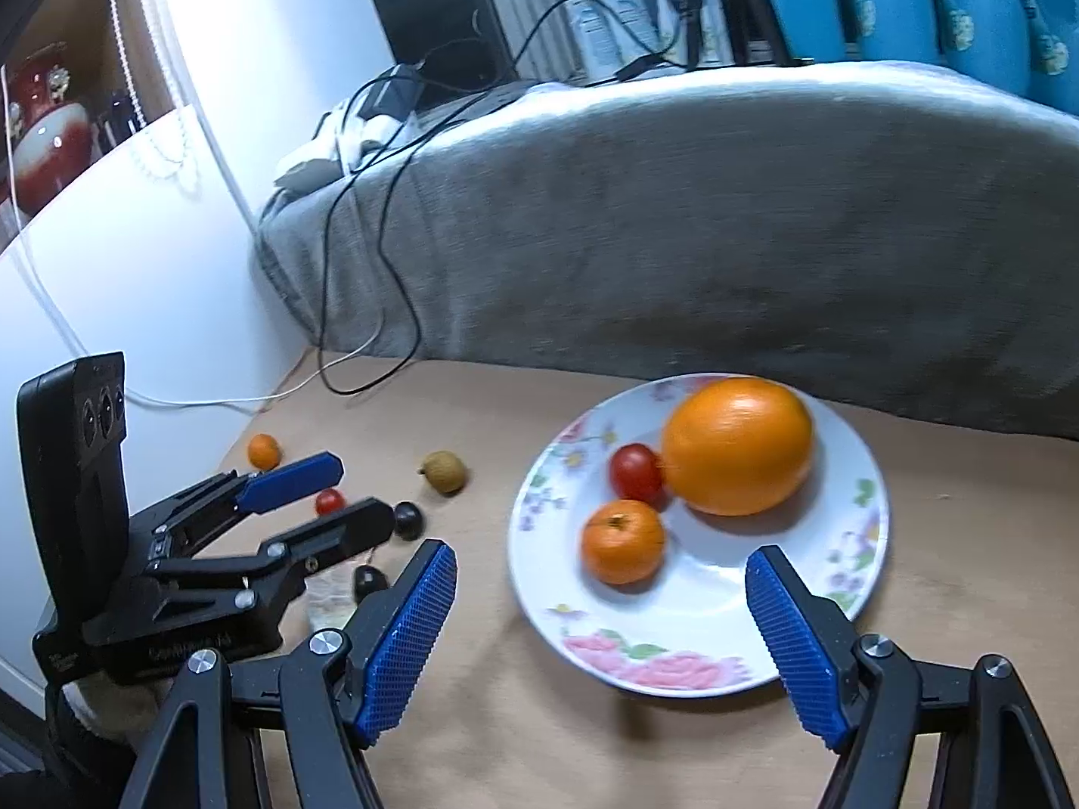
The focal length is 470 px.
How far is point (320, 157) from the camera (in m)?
0.307
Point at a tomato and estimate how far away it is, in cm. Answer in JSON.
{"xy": [634, 470], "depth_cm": 23.5}
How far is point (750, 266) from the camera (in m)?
0.224
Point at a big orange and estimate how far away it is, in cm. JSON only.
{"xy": [739, 439], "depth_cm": 19.1}
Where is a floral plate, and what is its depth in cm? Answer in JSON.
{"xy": [680, 634], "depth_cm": 18.7}
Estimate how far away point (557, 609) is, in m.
0.195
